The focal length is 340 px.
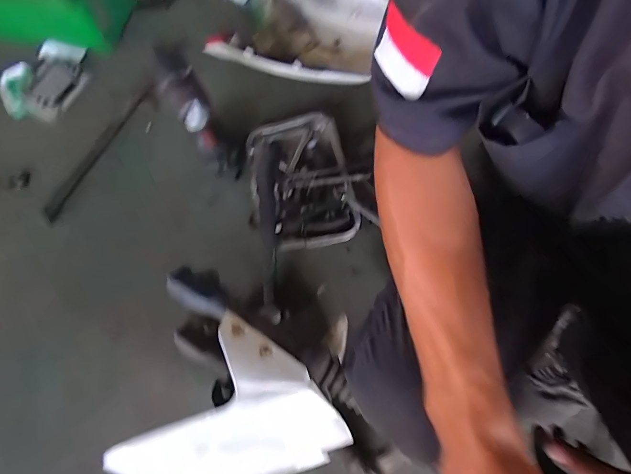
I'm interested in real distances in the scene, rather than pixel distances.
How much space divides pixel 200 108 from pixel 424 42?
43.5 cm

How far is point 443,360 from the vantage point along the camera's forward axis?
0.771ft

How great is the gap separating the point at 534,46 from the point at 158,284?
0.75 meters

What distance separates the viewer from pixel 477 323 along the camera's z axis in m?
0.24

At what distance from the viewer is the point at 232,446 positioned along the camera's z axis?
417 millimetres

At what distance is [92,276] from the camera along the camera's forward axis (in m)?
0.69

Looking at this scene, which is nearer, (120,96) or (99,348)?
(99,348)

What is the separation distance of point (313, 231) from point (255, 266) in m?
0.17

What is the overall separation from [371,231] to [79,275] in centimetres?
59.3

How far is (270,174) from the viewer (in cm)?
74.4

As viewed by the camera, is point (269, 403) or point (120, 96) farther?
point (120, 96)

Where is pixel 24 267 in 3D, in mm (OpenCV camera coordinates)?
(-532, 56, 625)

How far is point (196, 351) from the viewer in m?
0.64

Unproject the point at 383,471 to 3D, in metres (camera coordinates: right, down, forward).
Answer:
(0.109, 0.378, 0.551)

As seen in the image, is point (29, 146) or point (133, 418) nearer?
point (133, 418)

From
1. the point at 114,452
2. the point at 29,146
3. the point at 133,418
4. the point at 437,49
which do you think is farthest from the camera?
the point at 29,146

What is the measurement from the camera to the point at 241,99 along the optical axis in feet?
2.79

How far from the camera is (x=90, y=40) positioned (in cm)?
106.0

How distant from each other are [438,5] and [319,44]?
77.1cm

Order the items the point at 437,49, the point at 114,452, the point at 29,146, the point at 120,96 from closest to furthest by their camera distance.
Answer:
1. the point at 437,49
2. the point at 114,452
3. the point at 120,96
4. the point at 29,146

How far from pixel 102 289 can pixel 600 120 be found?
0.81 m

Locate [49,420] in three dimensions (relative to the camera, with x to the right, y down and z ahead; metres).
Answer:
(-0.513, 0.354, 0.660)

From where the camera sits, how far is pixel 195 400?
757mm
